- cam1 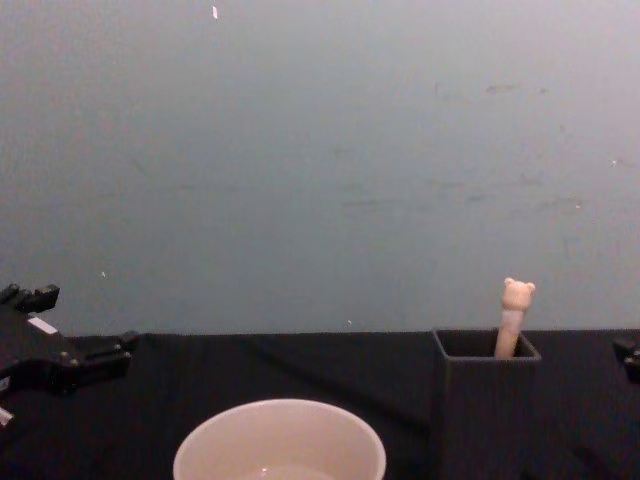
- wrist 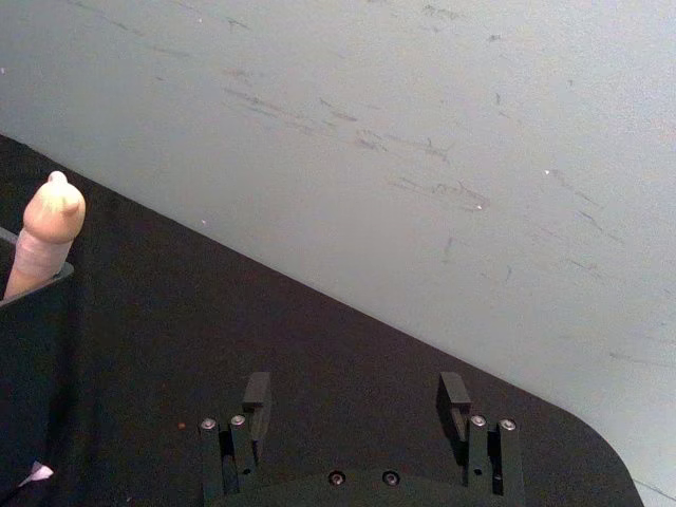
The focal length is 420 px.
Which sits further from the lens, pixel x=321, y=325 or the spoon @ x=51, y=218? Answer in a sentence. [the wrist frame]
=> Comparing how far the spoon @ x=51, y=218 and pixel x=321, y=325 are from the camera, the farther is pixel x=321, y=325.
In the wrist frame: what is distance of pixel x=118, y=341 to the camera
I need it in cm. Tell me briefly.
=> The depth of pixel x=118, y=341 is 29.7 cm.
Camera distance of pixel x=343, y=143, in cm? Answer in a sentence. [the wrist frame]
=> The distance from the camera to pixel x=343, y=143 comes out to 39.4 cm.
